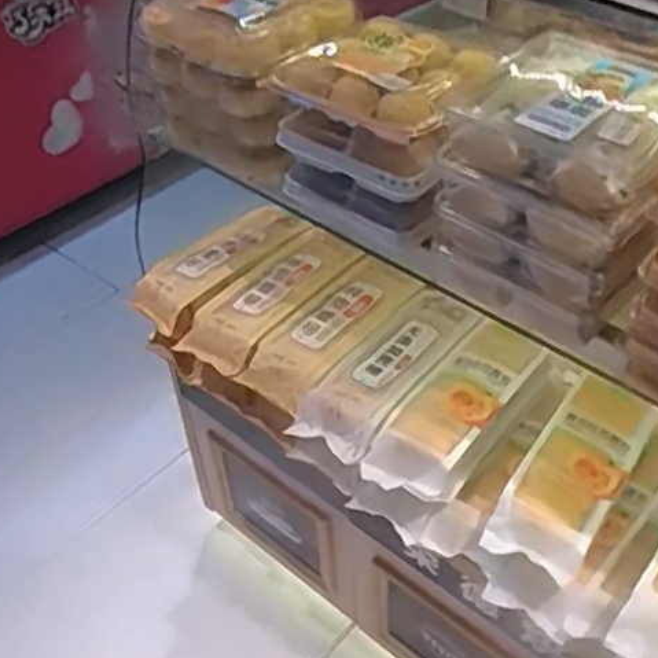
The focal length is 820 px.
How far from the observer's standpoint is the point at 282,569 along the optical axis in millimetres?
1653

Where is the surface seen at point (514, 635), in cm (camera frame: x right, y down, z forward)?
(26.1, 43.1, 110.4)

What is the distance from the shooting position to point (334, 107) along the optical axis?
88.3 cm

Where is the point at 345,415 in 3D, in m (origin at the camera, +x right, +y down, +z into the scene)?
(0.022, 0.114, 1.066)

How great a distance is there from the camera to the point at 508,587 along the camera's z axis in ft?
3.190

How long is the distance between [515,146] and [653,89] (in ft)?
0.492

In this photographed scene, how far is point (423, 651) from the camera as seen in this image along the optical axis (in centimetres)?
135.2

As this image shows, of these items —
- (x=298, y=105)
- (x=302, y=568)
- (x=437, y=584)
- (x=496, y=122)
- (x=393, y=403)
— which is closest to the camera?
(x=496, y=122)

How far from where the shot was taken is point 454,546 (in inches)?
40.06

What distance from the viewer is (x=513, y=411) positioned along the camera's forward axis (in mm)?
1103

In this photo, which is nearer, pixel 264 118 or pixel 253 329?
pixel 264 118

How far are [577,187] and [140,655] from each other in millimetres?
1306

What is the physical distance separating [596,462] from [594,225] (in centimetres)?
37.8

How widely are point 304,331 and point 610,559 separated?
51.0 cm

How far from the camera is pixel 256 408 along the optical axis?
121.5 cm

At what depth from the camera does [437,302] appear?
119.4 cm

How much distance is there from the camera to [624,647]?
0.844 m

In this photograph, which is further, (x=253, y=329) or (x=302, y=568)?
(x=302, y=568)

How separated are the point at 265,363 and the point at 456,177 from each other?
432 mm

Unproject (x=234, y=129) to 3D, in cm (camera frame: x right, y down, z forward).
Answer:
(-11.6, -24.6, 105.1)

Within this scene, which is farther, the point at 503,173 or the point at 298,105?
the point at 298,105

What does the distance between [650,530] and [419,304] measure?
1.467ft

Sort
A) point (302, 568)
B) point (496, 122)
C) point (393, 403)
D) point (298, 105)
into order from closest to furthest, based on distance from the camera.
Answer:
point (496, 122) → point (298, 105) → point (393, 403) → point (302, 568)
